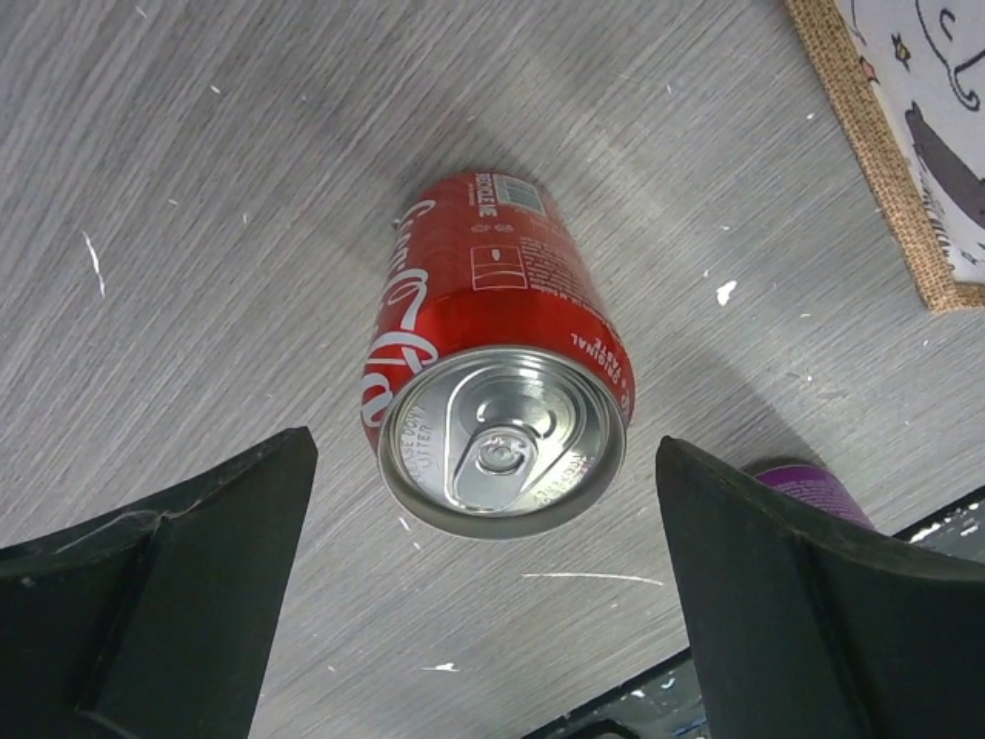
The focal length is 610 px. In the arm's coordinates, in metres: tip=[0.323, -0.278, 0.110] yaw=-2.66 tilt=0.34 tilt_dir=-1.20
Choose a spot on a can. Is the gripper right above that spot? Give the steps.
Can: at (499, 370)
Going straight down, the gripper lands at: (483, 440)
Error right in the image ~ 0.003 m
Error up in the image ~ 0.031 m
Image right, in the arm's axes = (cos(yaw), sin(yaw)) = (cos(-2.66), sin(-2.66)) = (-0.886, -0.463)
Image up, in the arm's axes = (-sin(yaw), cos(yaw)) = (0.463, -0.886)
Move = error right * image right + error up * image up = 0.003 * (-0.886, -0.463) + 0.031 * (0.463, -0.886) = (0.012, -0.029) m
Goal = tip + move = (0.323, -0.278) + (0.012, -0.029) = (0.335, -0.307) m
Length of the move = sqrt(0.012**2 + (-0.029)**2) = 0.031 m
Lined up (within 0.02 m)? 0.031 >= 0.02, so no
